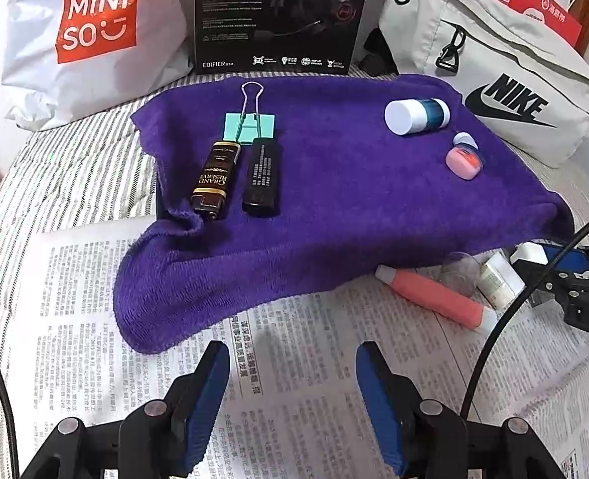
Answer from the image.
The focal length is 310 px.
- farther one between pixel 300,398 and pixel 467,41: pixel 467,41
- camera-to-pixel 139,292 distance: 12.8 centimeters
- d_depth(pixel 503,229, pixel 317,324): 3.0 centimeters
- pixel 375,206–pixel 503,229 distance: 10.2 centimeters
- pixel 375,206 depth (from camera): 22.0 centimeters
